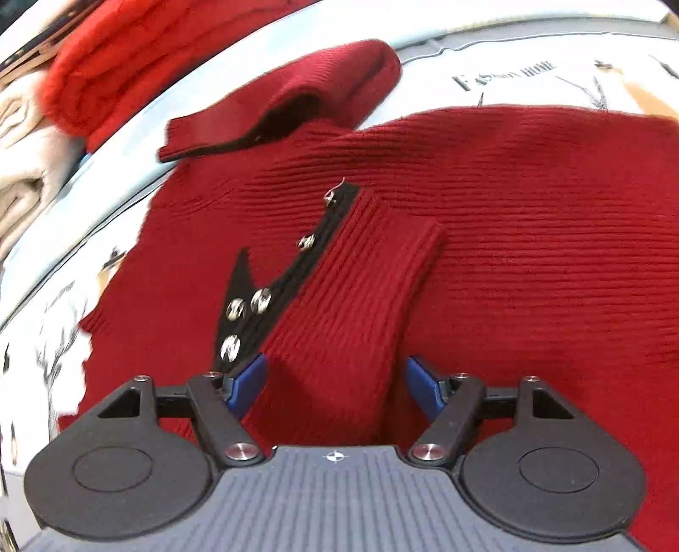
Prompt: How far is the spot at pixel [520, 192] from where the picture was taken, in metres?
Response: Looks like 0.170m.

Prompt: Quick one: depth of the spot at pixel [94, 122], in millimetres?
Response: Roughly 440mm.

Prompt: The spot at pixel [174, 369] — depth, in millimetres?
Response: 199mm.

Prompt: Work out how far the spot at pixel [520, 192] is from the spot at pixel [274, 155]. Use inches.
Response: My estimate is 7.4in.

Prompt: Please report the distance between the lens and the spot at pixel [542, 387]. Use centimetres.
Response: Depth: 7.6cm.

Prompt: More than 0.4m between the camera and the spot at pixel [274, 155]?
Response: No

